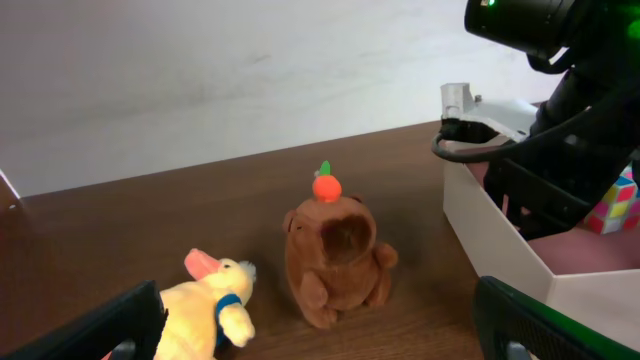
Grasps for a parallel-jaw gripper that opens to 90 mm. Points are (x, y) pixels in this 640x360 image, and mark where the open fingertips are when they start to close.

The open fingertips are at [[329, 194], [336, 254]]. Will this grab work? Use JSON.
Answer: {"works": true}

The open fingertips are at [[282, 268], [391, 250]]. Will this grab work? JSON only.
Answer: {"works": false, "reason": "slips"}

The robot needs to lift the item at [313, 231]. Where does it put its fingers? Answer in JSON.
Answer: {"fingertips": [[279, 226], [378, 208]]}

